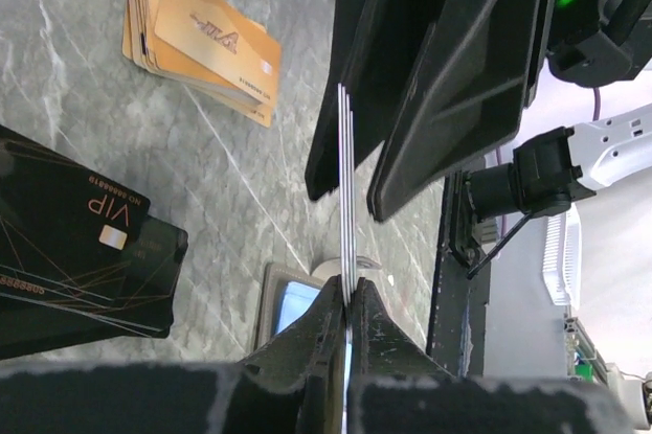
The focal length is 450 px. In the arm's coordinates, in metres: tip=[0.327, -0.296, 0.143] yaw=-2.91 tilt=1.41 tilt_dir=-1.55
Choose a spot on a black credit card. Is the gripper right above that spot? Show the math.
Black credit card: pixel (32, 217)
Spot straight below the gripper: (156, 332)
Gap right in the picture ≈ -0.065 m
Gap up in the picture ≈ 0.035 m
Picture right, in the arm's axes = (cos(yaw), sin(yaw)) = (cos(-2.91), sin(-2.91)) = (-0.973, -0.230)
Picture up, in the arm's axes = (-sin(yaw), cos(yaw)) = (0.230, -0.973)
Move = gap right * picture right + gap up * picture up = -0.065 * (-0.973, -0.230) + 0.035 * (0.230, -0.973) = (0.071, -0.019) m
New position = tip + move = (0.327, -0.296) + (0.071, -0.019) = (0.398, -0.315) m
Distance to move = sqrt(0.071^2 + (-0.019)^2) = 0.073 m
Lined up (within 0.02 m)? 0.073 >= 0.02, so no
